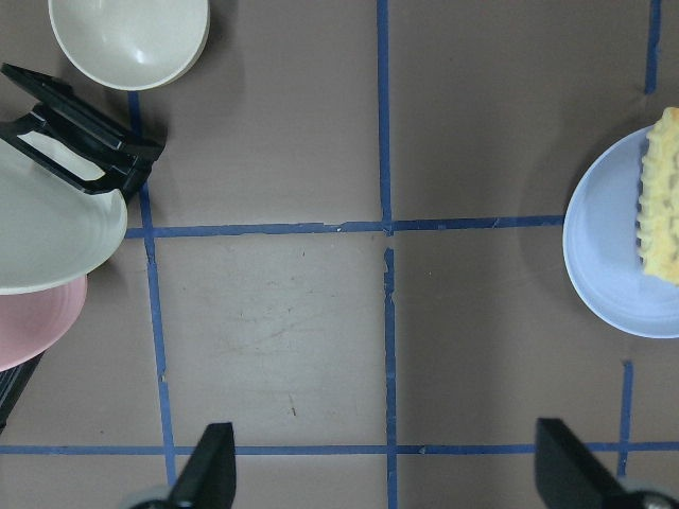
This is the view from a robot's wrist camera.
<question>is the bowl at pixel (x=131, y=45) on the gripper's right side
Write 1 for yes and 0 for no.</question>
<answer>0</answer>
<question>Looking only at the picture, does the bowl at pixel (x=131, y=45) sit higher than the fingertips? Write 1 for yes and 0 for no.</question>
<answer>1</answer>
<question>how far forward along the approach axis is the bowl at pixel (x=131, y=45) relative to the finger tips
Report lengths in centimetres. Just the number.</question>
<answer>32.6</answer>
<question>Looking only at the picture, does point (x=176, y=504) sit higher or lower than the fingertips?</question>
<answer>lower</answer>
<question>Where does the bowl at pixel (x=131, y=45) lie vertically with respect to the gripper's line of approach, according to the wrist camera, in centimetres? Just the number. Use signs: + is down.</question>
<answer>-22.1</answer>
